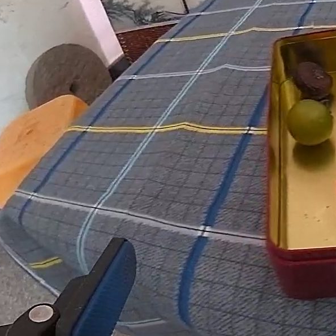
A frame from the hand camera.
Which is further into the scene, the stone disc @ column 67, row 71 or the orange stool @ column 33, row 141?
(A) the stone disc
(B) the orange stool
Answer: A
Under 0.3 m from the camera, the spot at pixel column 167, row 271?
(A) Yes
(B) No
Answer: A
Depth reading at the spot at pixel column 83, row 174?
(A) 0.351 m
(B) 0.186 m
Answer: A
depth of the spot at pixel column 134, row 44 relative to the spot at pixel column 302, row 165, how much more
(A) 1.525 m
(B) 0.762 m
Answer: A
For the spot at pixel column 168, row 15 and the spot at pixel column 312, row 10, whose distance to the camera is larger?
(A) the spot at pixel column 312, row 10
(B) the spot at pixel column 168, row 15
Answer: B
Report the depth value at the spot at pixel column 331, row 9.
(A) 0.433 m
(B) 0.207 m
Answer: A
